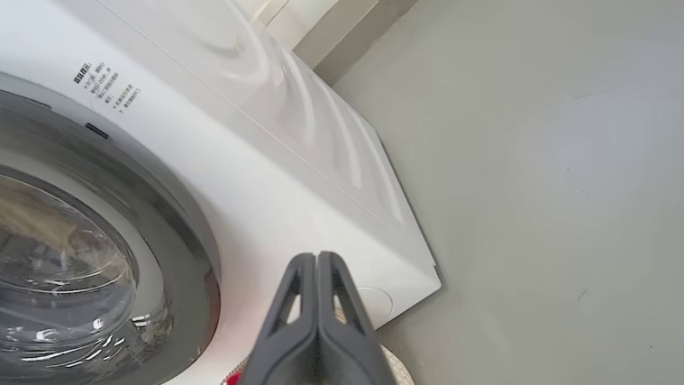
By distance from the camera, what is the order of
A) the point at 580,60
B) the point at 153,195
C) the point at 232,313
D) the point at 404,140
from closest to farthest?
the point at 153,195
the point at 232,313
the point at 580,60
the point at 404,140

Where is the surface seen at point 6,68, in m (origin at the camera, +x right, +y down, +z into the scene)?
(-0.281, -0.105, 0.354)

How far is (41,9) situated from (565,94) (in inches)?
26.86

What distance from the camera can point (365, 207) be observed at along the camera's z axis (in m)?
0.59

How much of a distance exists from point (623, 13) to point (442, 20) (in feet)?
1.45

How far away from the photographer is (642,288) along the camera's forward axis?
48.1cm

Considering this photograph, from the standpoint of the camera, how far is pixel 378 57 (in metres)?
1.23

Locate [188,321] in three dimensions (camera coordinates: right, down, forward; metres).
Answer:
(-0.188, 0.158, 0.521)

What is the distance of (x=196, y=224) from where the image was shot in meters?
0.45

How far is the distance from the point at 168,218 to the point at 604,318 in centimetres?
46.9

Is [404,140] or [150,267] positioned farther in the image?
[404,140]

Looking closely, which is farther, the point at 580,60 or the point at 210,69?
the point at 580,60

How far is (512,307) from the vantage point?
22.32 inches

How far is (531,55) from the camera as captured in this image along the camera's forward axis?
0.81 m

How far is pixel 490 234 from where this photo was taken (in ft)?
2.15

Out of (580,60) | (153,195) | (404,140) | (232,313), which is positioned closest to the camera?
(153,195)

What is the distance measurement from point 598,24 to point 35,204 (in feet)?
2.75

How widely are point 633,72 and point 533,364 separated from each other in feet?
1.39

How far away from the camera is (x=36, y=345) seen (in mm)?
572

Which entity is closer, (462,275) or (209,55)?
(209,55)

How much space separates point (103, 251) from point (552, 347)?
55.0 cm

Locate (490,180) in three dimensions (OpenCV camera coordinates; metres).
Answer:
(0.229, -0.017, 0.716)

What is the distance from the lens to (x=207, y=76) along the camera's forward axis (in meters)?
0.46
